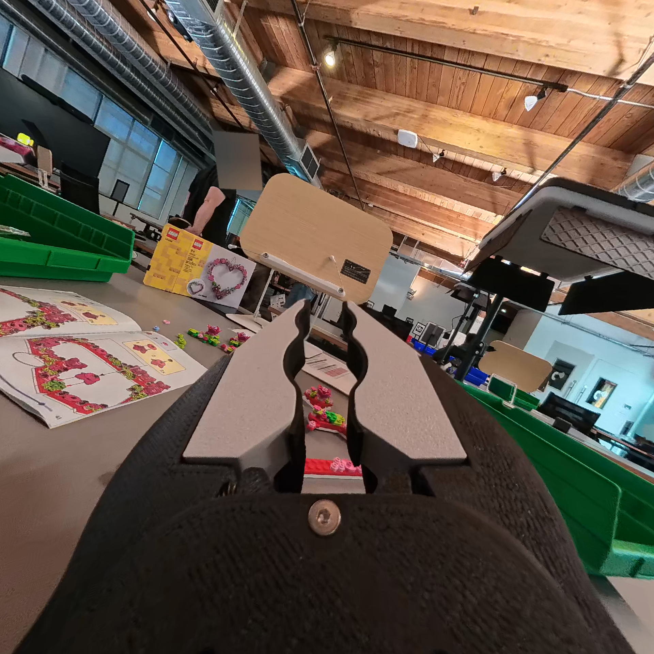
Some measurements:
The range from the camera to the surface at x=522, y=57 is 199.2 cm.
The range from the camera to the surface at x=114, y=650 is 3.7 cm.
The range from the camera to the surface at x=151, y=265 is 57.8 cm.
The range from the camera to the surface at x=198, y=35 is 254.9 cm.
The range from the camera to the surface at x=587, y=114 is 255.6 cm.
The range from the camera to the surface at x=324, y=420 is 32.4 cm.
